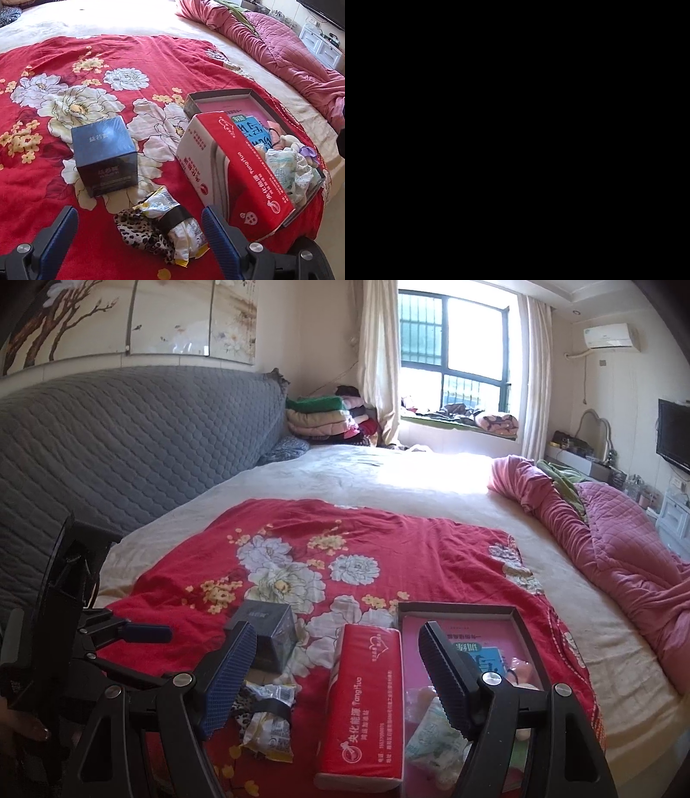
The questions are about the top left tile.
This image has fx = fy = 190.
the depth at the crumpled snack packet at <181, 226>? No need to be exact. 194 mm
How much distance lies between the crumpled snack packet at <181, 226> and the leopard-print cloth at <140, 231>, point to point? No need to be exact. 47 mm
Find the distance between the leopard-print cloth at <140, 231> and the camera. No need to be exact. 197 mm
